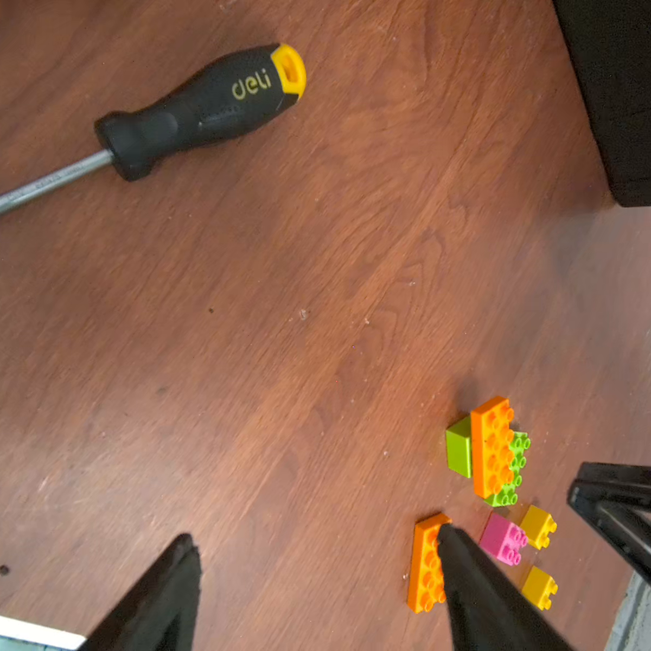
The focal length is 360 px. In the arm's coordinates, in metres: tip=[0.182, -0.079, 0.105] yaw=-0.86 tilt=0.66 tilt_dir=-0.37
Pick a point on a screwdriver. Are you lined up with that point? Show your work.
Screwdriver: pixel (200, 109)
Where the gripper would land, going straight down: (206, 409)
Offset right in the image ≈ -0.002 m
Offset up in the image ≈ 0.120 m
Image right, in the arm's axes = (cos(yaw), sin(yaw)) = (cos(-0.86), sin(-0.86)) = (0.652, -0.758)
Image up, in the arm's axes = (-sin(yaw), cos(yaw)) = (0.758, 0.652)
Move = offset right · image right + offset up · image up = -0.002 · (0.652, -0.758) + 0.120 · (0.758, 0.652) = (0.090, 0.080) m
Target = tip + move = (0.182, -0.079) + (0.090, 0.080) = (0.272, 0.001) m
Length of the move = √(0.090² + 0.080²) = 0.120 m
Lined up (within 0.02 m)? 0.120 ≥ 0.02, so no
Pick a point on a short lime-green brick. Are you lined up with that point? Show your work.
Short lime-green brick: pixel (459, 448)
Where the gripper would land, going straight down: (206, 409)
Offset right in the image ≈ 0.179 m
Offset up in the image ≈ -0.064 m
Image right, in the arm's axes = (cos(yaw), sin(yaw)) = (cos(-0.86), sin(-0.86)) = (0.652, -0.758)
Image up, in the arm's axes = (-sin(yaw), cos(yaw)) = (0.758, 0.652)
Move = offset right · image right + offset up · image up = 0.179 · (0.652, -0.758) + (-0.064) · (0.758, 0.652) = (0.068, -0.177) m
Target = tip + move = (0.182, -0.079) + (0.068, -0.177) = (0.250, -0.256) m
Length of the move = √(0.068² + (-0.177)²) = 0.190 m
Lined up (within 0.02 m)? 0.190 ≥ 0.02, so no
